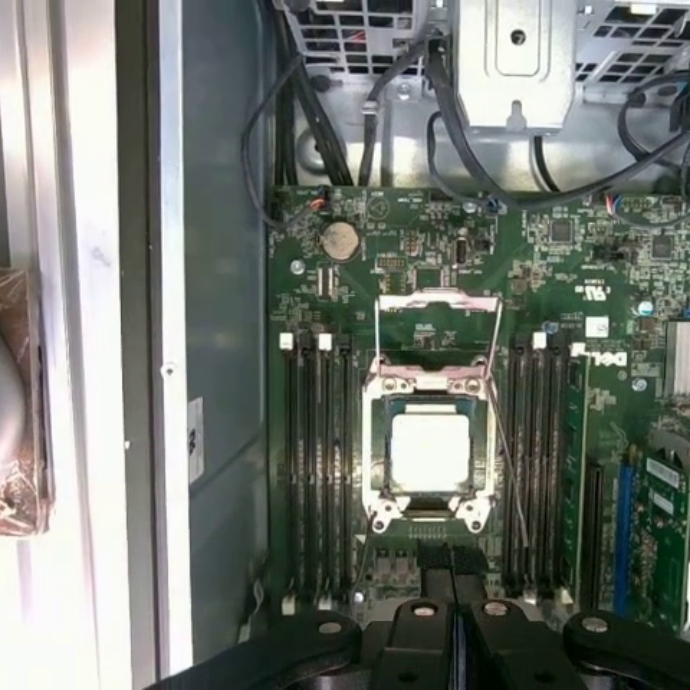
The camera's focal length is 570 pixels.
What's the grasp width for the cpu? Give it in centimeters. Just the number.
4.4

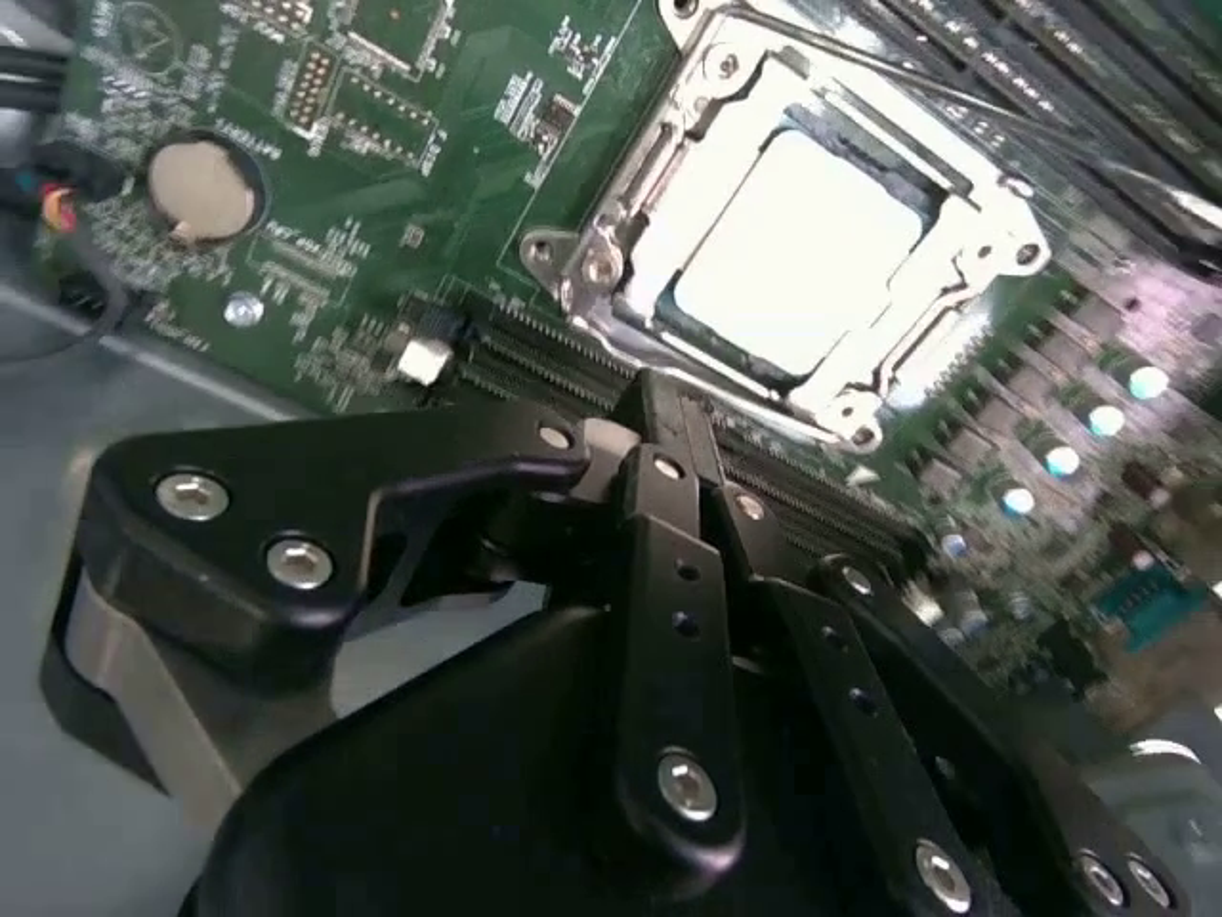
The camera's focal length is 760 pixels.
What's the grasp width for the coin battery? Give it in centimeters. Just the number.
2.3

